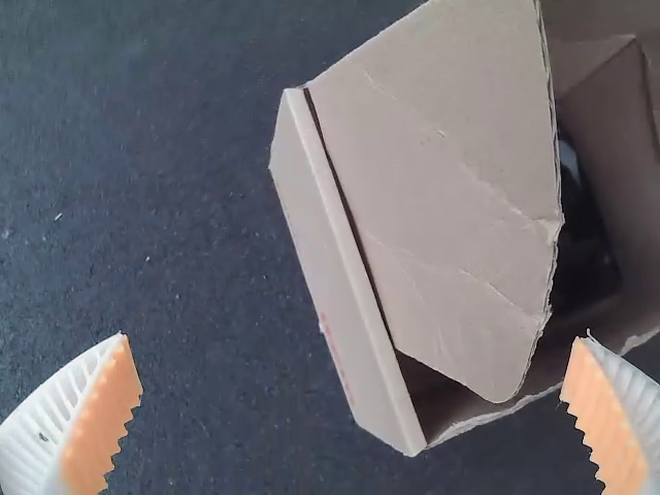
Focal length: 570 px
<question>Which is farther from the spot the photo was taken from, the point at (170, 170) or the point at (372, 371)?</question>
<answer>Probably the point at (170, 170).</answer>
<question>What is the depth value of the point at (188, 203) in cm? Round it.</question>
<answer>26 cm.</answer>
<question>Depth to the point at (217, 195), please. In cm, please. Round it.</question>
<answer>26 cm, roughly.</answer>
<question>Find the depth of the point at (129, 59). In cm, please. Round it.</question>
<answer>Roughly 26 cm.</answer>
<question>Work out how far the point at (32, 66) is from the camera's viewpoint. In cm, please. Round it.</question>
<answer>Its depth is about 25 cm.</answer>
